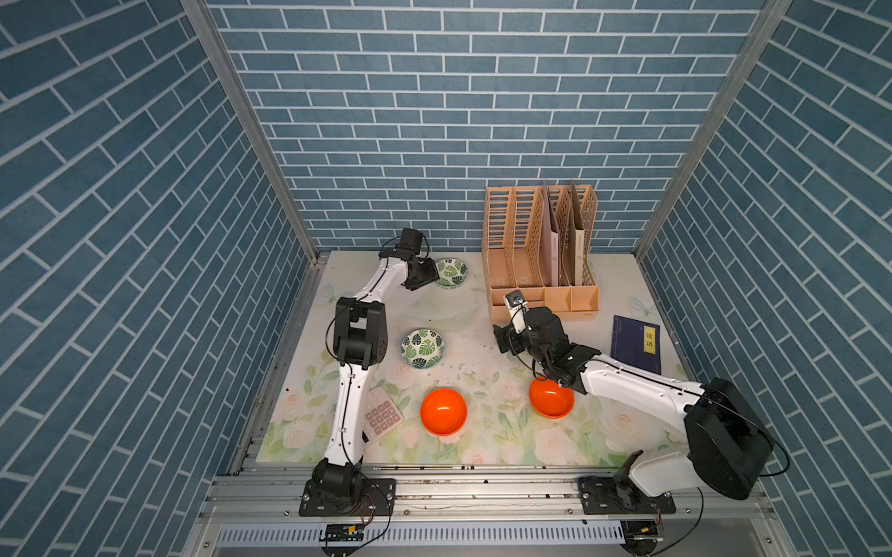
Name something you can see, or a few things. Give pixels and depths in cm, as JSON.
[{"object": "beige desk file organizer", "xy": [532, 236], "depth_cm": 117.1}, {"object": "aluminium base rail", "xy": [238, 523], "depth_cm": 72.7}]
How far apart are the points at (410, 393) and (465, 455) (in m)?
0.210
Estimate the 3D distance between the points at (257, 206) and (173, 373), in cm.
47.7
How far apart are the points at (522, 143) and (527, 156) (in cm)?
4.4
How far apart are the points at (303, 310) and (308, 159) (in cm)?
46.8
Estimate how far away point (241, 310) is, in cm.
86.8
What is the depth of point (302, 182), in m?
1.042
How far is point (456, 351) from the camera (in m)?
0.981
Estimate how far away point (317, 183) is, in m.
1.045
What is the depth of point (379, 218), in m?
1.147
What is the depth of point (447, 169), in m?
1.007
